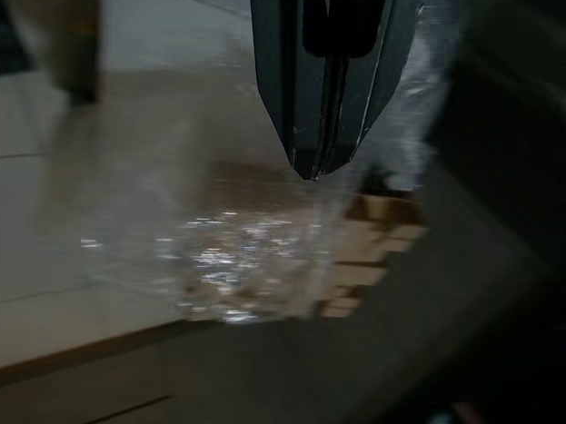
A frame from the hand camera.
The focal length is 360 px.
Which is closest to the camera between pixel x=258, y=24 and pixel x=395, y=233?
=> pixel x=258, y=24
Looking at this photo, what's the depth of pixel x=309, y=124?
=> around 8.1 centimetres
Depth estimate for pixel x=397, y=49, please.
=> around 6.9 centimetres
